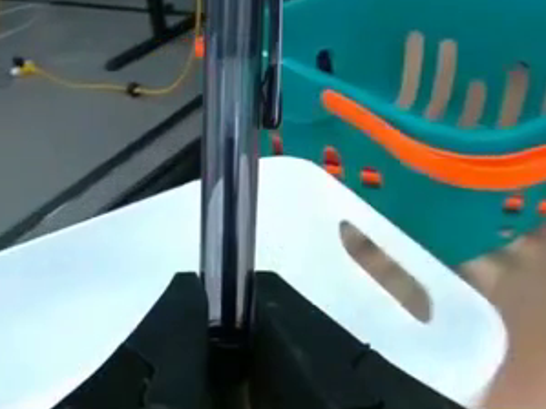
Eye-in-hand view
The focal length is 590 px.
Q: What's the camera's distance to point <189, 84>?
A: 276.7 cm
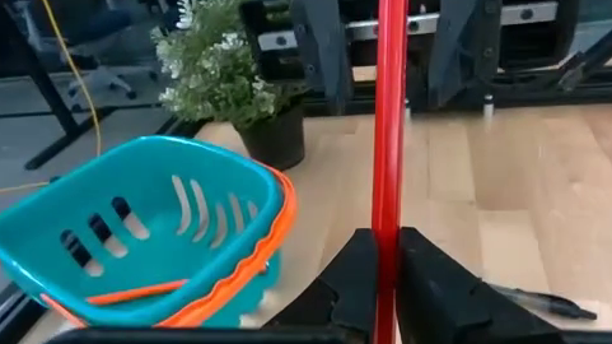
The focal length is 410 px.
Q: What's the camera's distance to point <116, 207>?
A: 44.3 cm
